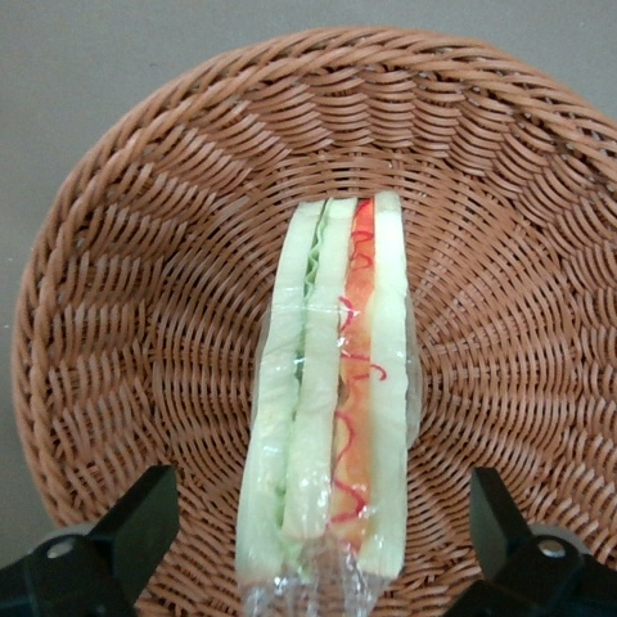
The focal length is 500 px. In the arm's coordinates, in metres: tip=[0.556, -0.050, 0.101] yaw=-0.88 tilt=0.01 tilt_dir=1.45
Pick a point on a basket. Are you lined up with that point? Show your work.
Basket: pixel (566, 257)
Going straight down, the gripper lands at: (327, 474)
Gap right in the image ≈ 0.107 m
Gap up in the image ≈ 0.067 m
Image right, in the arm's axes = (cos(yaw), sin(yaw)) = (cos(-0.88), sin(-0.88)) = (0.637, -0.771)
Image up, in the arm's axes = (-sin(yaw), cos(yaw)) = (0.771, 0.637)
Move = gap right × image right + gap up × image up = 0.107 × (0.637, -0.771) + 0.067 × (0.771, 0.637) = (0.120, -0.040) m
Goal = tip + move = (0.556, -0.050) + (0.120, -0.040) = (0.676, -0.090) m
Length of the move = √(0.120² + (-0.040)²) = 0.126 m
Lined up (within 0.02 m)? 0.126 ≥ 0.02, so no
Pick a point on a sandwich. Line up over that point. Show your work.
Sandwich: pixel (336, 411)
Going straight down, the gripper lands at: (327, 474)
Gap right in the image ≈ 0.003 m
Gap up in the image ≈ 0.022 m
Image right, in the arm's axes = (cos(yaw), sin(yaw)) = (cos(-0.88), sin(-0.88)) = (0.637, -0.771)
Image up, in the arm's axes = (-sin(yaw), cos(yaw)) = (0.771, 0.637)
Move = gap right × image right + gap up × image up = 0.003 × (0.637, -0.771) + 0.022 × (0.771, 0.637) = (0.019, 0.012) m
Goal = tip + move = (0.556, -0.050) + (0.019, 0.012) = (0.575, -0.038) m
Length of the move = √(0.019² + 0.012²) = 0.022 m
Lined up before the move (within 0.02 m)? 0.022 ≥ 0.02, so no
